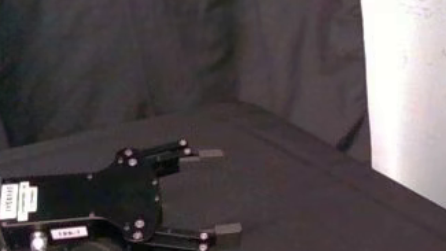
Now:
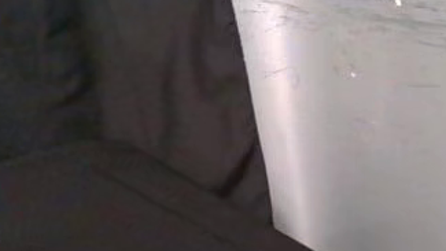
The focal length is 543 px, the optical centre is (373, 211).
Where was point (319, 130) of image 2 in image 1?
[420, 108]
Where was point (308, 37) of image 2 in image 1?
[420, 22]
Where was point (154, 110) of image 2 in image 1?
[282, 80]
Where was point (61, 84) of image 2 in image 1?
[210, 52]
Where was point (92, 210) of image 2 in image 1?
[244, 158]
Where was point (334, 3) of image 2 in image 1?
out of view
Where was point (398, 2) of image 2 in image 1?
out of view
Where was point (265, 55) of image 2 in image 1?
[376, 37]
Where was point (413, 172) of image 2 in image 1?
out of view
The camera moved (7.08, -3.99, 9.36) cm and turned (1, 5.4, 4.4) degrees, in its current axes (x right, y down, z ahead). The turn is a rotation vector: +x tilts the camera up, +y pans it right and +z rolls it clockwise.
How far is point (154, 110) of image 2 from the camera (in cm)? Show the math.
Same point in image 1: (282, 80)
Lens distortion: small
Without the rotation = (282, 80) rotated by (-1, -5.4, -4.4) degrees = (219, 97)
Parallax in x = 219 - 154 = 65 px
Pixels from centre = 219 - 373 = -154 px
Depth = (focal length * move right - pixels from centre * move ahead) / parallax = (543 * 7.08 - (-154) * 9.36) / 65 = (3844.44 - (-1441.44)) / 65 = 5285.88 / 65 = 81.3 cm
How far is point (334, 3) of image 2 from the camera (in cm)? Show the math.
Same point in image 1: out of view, so can't triangulate
Depth by eye: about 77.1 cm
